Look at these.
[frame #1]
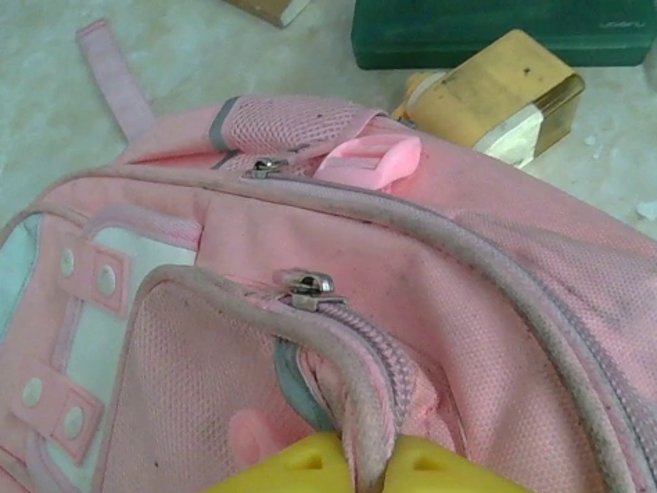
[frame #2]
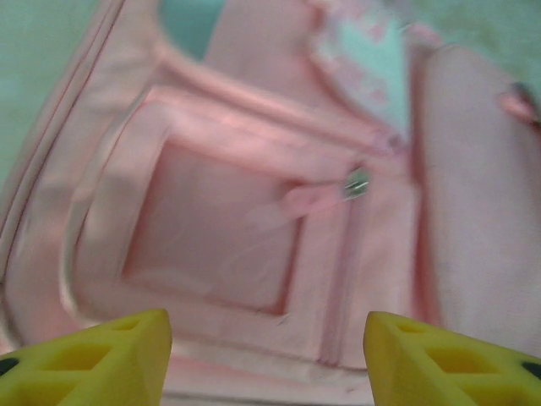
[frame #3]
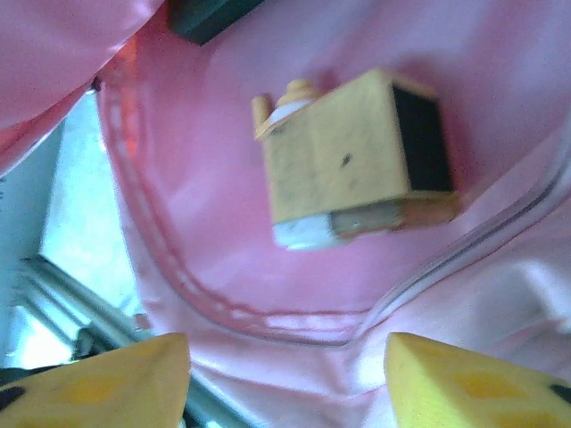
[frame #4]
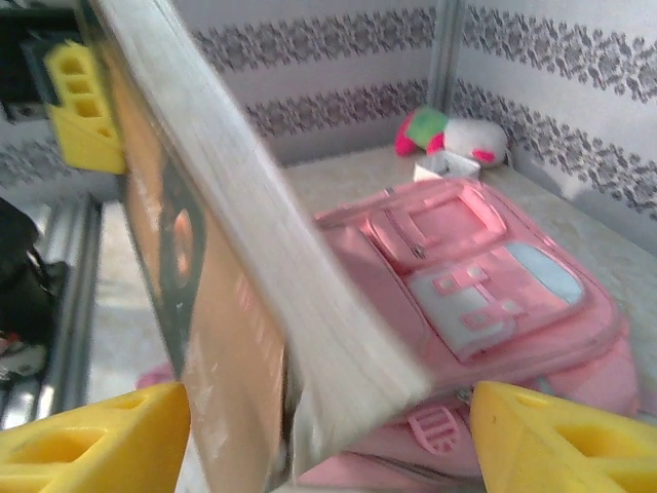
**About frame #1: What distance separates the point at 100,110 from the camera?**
428mm

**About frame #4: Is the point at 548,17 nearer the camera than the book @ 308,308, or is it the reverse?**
the book @ 308,308

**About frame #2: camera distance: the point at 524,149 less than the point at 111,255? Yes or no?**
no

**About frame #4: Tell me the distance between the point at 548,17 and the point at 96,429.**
767mm

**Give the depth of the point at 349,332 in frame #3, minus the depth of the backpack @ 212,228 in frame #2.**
25mm

